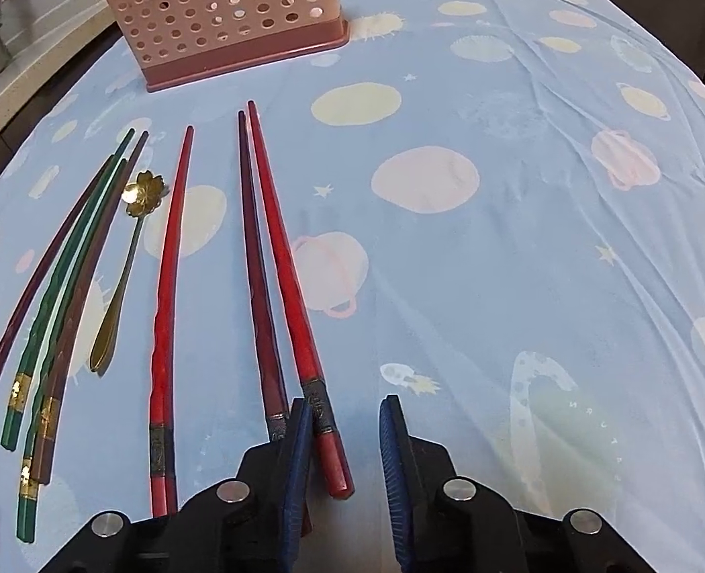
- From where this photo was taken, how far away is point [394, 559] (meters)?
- 0.101 meters
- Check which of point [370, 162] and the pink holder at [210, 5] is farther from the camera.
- The pink holder at [210, 5]
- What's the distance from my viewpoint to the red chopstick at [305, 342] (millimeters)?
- 146 millimeters
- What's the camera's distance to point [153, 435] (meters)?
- 0.133 meters
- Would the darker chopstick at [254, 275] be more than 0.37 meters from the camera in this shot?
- No
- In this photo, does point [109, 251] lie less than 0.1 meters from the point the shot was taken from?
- No
